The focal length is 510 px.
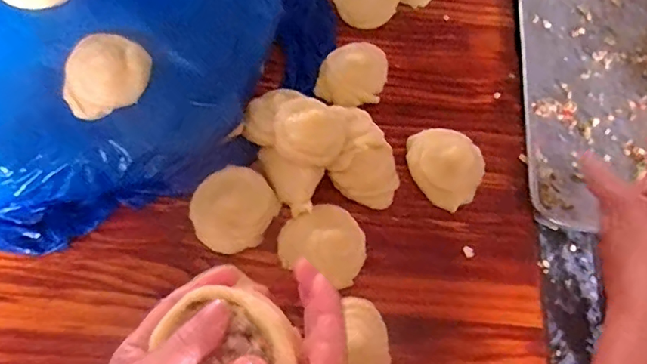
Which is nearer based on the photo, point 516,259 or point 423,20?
point 516,259

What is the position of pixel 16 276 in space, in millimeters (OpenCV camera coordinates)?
(-303, 93, 507)

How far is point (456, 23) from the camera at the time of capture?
2.207 feet

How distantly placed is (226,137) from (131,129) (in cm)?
9.6

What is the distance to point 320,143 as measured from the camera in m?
0.53

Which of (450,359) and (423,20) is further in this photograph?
(423,20)

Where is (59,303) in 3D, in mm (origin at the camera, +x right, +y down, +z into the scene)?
(-258, 119, 502)

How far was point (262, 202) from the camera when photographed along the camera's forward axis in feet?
1.76

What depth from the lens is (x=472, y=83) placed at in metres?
0.64

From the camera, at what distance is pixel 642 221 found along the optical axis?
33.4cm

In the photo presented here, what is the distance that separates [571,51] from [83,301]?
2.225 ft

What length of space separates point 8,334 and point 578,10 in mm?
812

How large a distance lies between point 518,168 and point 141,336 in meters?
0.45

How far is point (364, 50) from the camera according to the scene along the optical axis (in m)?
0.61

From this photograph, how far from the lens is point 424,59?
2.141ft

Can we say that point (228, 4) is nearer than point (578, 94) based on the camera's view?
Yes

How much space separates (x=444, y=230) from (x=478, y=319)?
0.319 ft

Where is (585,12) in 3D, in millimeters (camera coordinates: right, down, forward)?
(375, -243, 736)

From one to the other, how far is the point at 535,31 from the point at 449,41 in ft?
0.47

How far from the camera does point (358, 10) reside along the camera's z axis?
655 millimetres

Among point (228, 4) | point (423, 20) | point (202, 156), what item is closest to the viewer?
point (202, 156)

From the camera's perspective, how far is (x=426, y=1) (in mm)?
678

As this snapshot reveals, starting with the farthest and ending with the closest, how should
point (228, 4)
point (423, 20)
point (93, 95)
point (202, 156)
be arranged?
point (423, 20) > point (228, 4) > point (202, 156) > point (93, 95)
